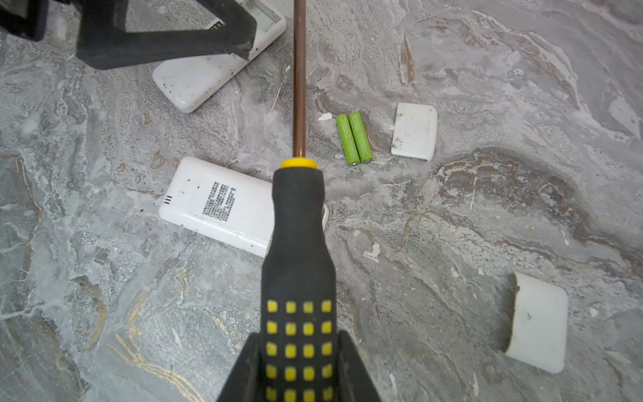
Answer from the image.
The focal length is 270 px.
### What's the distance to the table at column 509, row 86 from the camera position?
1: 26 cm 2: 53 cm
1

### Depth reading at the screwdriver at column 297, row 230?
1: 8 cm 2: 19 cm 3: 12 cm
1

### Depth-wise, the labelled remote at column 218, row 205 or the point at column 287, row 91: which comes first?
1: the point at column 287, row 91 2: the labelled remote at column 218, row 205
2

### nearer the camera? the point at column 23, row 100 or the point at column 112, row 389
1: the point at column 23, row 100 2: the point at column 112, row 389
2

